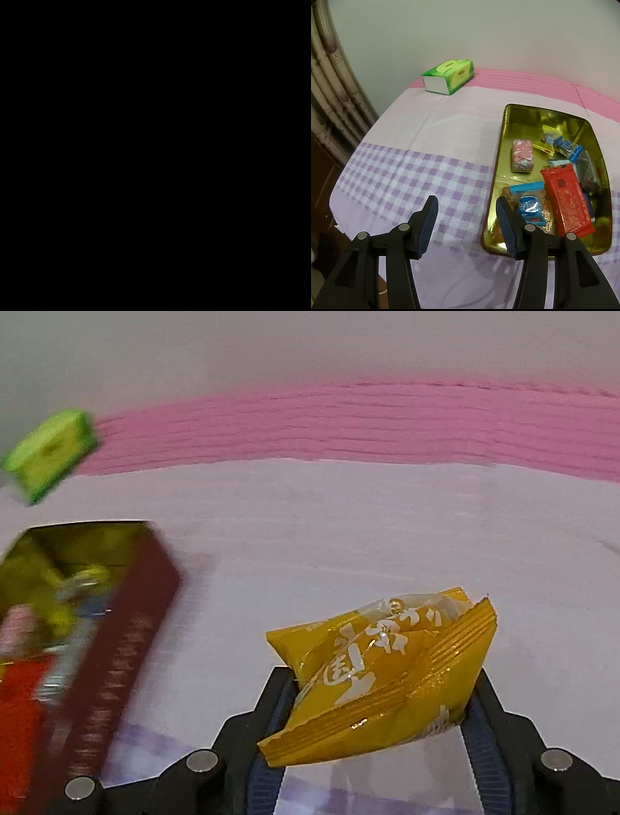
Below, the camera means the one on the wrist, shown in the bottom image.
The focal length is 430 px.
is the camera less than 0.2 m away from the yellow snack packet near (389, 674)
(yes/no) yes
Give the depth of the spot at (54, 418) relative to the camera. About 49.5 cm from the camera.
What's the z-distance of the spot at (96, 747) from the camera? Roughly 20.6 cm.
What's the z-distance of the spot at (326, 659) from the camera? Around 10.6 cm.
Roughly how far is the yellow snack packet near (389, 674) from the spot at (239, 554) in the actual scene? It's about 21.6 cm.
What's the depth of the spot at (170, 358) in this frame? Approximately 48.4 cm.
